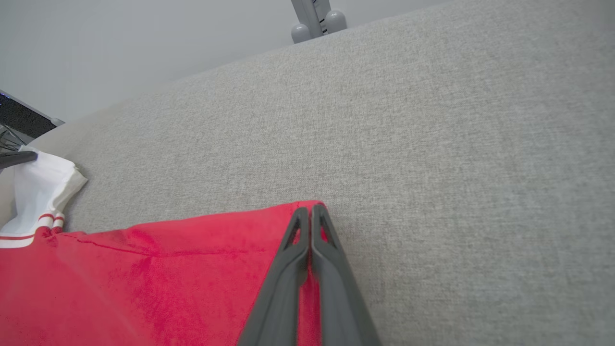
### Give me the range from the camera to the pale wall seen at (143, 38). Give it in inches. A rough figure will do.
Approximately 21 inches.

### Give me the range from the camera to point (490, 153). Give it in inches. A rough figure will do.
Approximately 5 inches.

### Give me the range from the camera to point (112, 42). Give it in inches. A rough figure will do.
Approximately 21 inches.

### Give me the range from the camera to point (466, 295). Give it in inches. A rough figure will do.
Approximately 4 inches.

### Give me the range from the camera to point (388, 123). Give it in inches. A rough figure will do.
Approximately 6 inches.

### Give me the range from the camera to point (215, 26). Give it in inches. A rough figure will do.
Approximately 19 inches.

